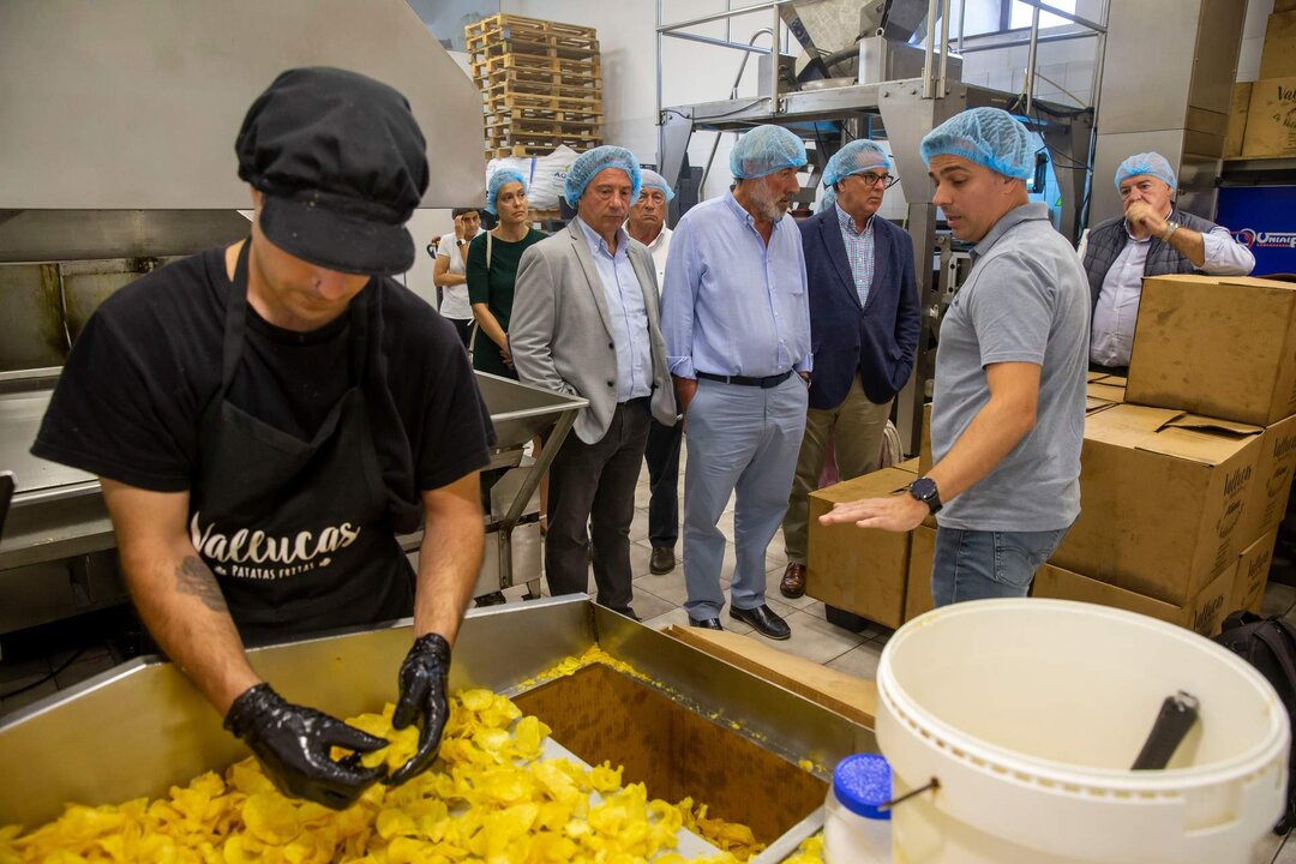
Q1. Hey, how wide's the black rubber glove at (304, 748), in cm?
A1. 11 centimeters wide.

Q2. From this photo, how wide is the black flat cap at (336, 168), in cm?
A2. I'd estimate 22 centimeters.

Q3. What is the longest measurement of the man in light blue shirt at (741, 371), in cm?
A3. Looks like 146 centimeters.

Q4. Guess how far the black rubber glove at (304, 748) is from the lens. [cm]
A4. 134 centimeters from the camera.

